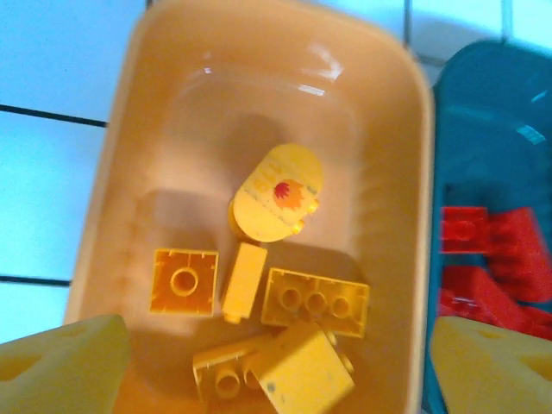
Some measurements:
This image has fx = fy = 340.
Prompt: Work out how far the orange plastic bowl at (x=116, y=172) is from the camera's viewpoint. (Unit: m)
Response: approximately 0.157 m

Prompt: What's the distance to the spot at (x=295, y=375) from the camera position? (Unit: m)
Response: approximately 0.160 m

Prompt: Distance of the spot at (x=72, y=296) from the lens? (Unit: m)
Response: approximately 0.139 m

Prompt: What's farther from the viewpoint: the spot at (x=349, y=207) or the spot at (x=175, y=265)?
Response: the spot at (x=349, y=207)

Prompt: I want to know how far the spot at (x=313, y=360) is from the camera. (Unit: m)
Response: approximately 0.164 m

